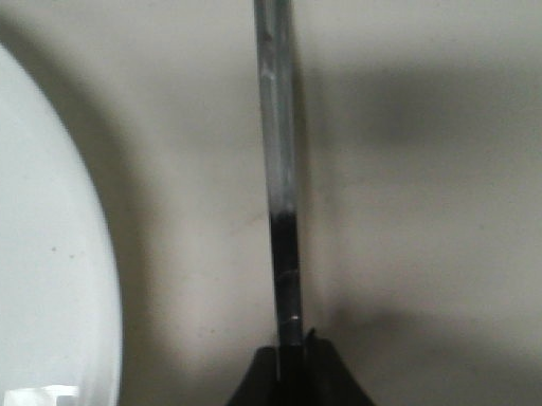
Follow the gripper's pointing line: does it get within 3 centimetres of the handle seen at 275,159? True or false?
false
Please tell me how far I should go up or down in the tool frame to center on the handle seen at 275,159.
up: 4.4 centimetres
